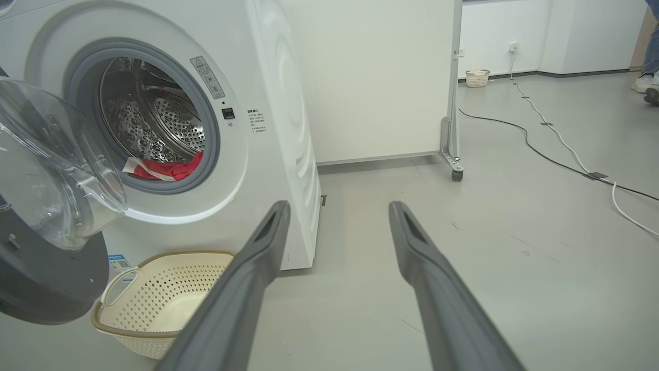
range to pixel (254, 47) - 423 mm
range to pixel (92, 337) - 614 mm
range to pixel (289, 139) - 576 mm
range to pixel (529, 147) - 1169 mm
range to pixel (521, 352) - 455 mm
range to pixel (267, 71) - 462 mm
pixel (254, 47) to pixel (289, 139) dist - 196 mm
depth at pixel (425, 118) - 1028 mm
